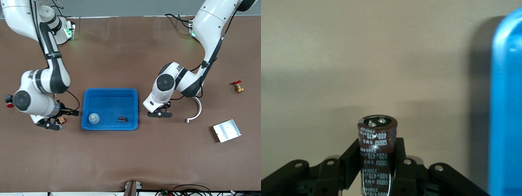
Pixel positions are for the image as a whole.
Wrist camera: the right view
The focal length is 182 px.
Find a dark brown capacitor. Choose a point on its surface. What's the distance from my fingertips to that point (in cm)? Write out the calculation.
Where the fingertips would meet: pixel (378, 154), depth ≈ 16.4 cm
Dark brown capacitor: pixel (377, 152), depth ≈ 12.4 cm
Forward = object depth - fingertip depth = 12.4 - 16.4 = -4.0 cm
Right of the fingertips ≈ 0.2 cm
Down from the fingertips ≈ -1.7 cm
Total distance = sqrt(forward^2 + right^2 + down^2) = sqrt((-4.0)^2 + 0.2^2 + (-1.7)^2) = 4.4 cm
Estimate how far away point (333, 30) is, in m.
0.206
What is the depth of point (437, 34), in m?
0.205
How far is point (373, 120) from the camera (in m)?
0.139
